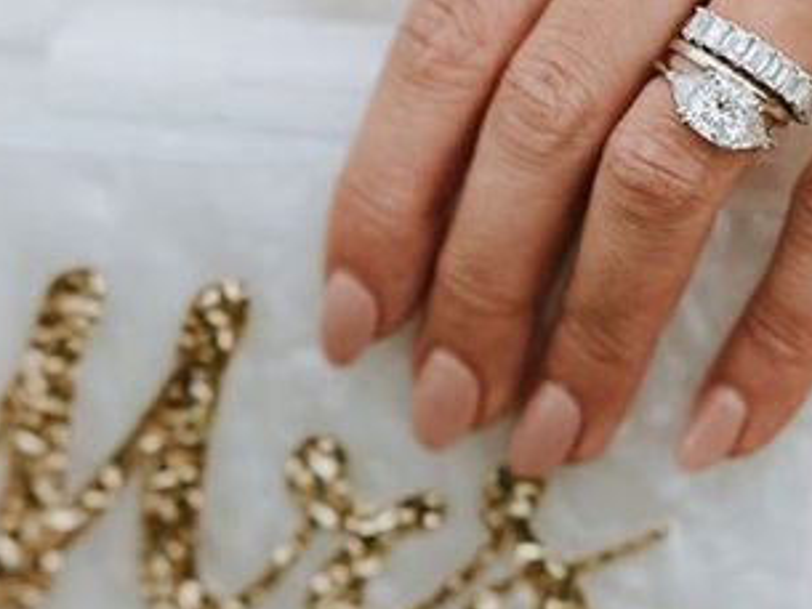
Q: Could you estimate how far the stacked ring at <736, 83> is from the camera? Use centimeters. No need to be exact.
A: 52 centimeters
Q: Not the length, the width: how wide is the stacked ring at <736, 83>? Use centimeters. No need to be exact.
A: 2 centimeters
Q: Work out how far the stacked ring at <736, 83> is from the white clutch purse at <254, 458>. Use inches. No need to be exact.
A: 4 inches
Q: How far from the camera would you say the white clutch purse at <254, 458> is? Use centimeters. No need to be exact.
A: 58 centimeters
